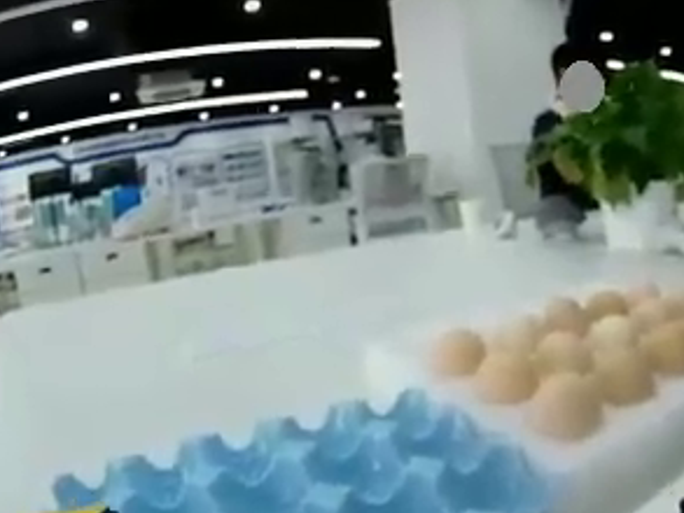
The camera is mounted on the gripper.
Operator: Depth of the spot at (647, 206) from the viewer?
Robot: 0.75 m
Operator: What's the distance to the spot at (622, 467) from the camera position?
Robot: 0.21 m
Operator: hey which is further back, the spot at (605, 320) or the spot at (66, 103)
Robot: The spot at (66, 103)
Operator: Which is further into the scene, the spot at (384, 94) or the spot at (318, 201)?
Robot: The spot at (384, 94)
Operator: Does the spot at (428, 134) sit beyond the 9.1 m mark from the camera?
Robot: No
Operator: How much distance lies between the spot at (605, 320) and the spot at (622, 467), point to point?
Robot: 0.14 m
